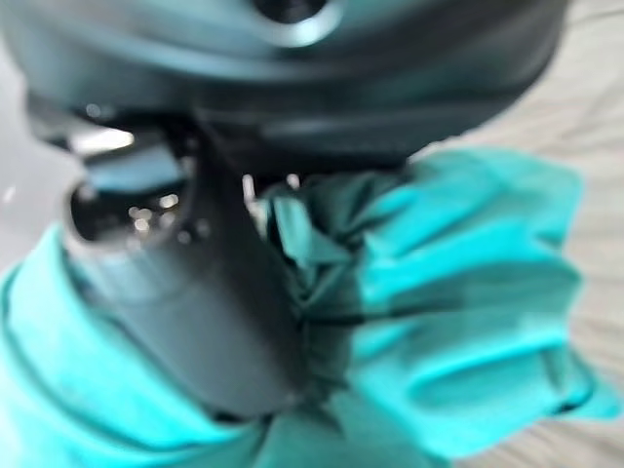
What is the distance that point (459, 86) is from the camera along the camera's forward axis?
0.057 meters

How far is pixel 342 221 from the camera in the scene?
3.87 inches

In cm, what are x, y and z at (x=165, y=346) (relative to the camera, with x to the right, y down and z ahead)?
(-3.3, 2.3, 6.6)

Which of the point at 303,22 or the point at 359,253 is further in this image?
the point at 359,253

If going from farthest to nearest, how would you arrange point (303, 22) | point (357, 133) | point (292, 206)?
point (292, 206), point (357, 133), point (303, 22)

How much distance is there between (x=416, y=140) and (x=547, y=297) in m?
0.084

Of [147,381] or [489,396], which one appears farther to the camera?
[489,396]

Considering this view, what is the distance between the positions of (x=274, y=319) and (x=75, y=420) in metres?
0.056

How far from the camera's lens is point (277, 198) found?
0.098 metres

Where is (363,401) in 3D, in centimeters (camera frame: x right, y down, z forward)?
(1.7, 5.2, 9.7)

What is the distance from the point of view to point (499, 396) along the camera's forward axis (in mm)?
102

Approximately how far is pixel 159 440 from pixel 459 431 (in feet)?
0.300

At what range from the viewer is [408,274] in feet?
0.312

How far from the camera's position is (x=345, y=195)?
99 millimetres

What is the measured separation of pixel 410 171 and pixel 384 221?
0.021 m

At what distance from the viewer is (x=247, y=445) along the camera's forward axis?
0.089 m

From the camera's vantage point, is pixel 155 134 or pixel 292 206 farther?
pixel 292 206

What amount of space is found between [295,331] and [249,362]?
1.7cm

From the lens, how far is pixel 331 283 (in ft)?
0.317

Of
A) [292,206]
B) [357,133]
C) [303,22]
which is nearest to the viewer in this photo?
[303,22]

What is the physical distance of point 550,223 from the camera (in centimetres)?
11.4

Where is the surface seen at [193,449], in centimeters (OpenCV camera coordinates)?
(-3.3, 5.7, 8.1)
